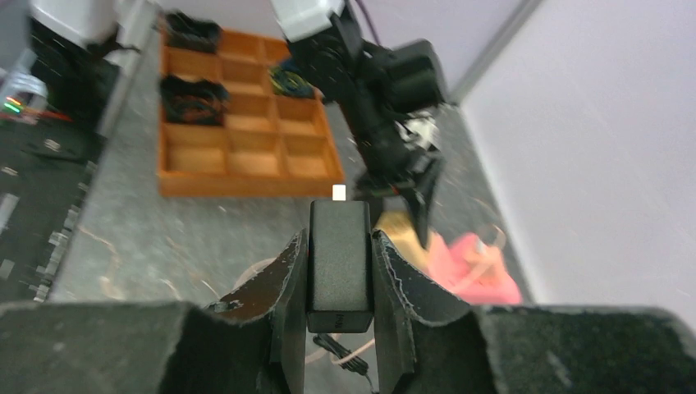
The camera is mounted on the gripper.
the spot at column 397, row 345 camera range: 0.066 m.
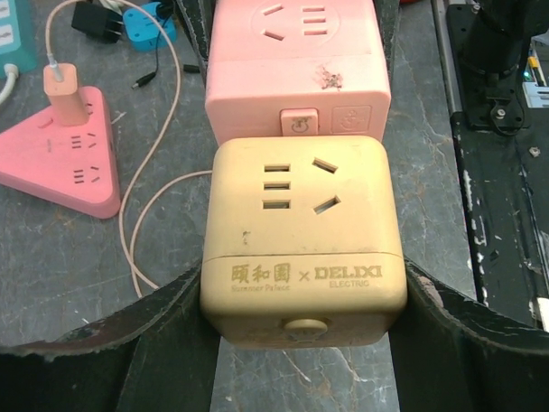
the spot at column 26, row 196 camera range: 0.422 m.
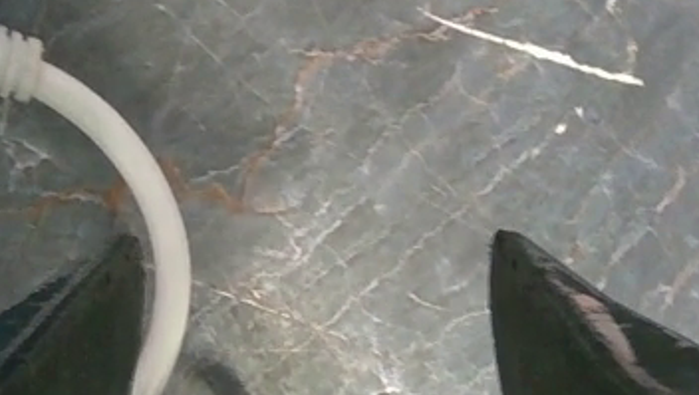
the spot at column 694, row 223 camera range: 0.246 m.
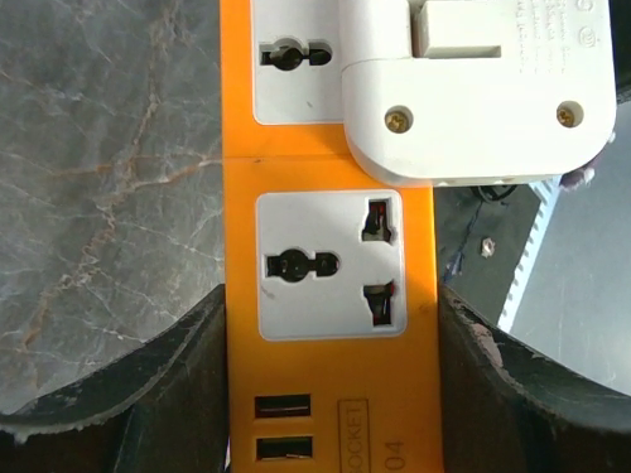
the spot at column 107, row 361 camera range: 0.194 m.
